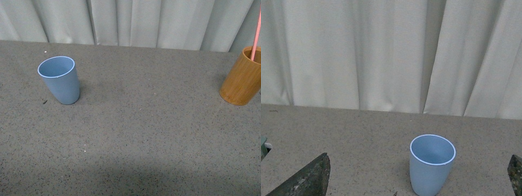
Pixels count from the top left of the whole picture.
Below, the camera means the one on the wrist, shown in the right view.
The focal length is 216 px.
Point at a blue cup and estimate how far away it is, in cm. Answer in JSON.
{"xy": [430, 165], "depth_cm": 34.3}
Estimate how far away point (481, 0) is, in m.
0.52
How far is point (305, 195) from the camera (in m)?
0.08
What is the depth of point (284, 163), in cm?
46.9
